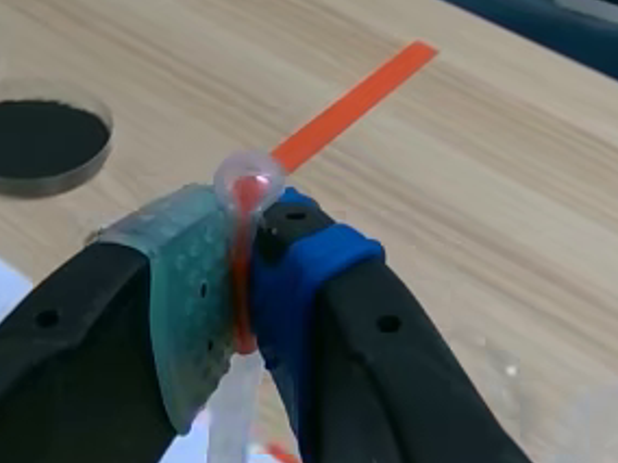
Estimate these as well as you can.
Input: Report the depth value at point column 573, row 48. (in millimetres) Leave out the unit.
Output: 1172
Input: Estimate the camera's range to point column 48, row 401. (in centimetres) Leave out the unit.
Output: 8.1
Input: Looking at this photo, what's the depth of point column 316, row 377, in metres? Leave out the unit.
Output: 0.104
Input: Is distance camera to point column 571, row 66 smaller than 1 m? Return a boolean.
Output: true
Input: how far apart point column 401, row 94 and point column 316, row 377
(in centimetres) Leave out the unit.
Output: 46.5
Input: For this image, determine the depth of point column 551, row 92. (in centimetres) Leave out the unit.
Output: 57.6
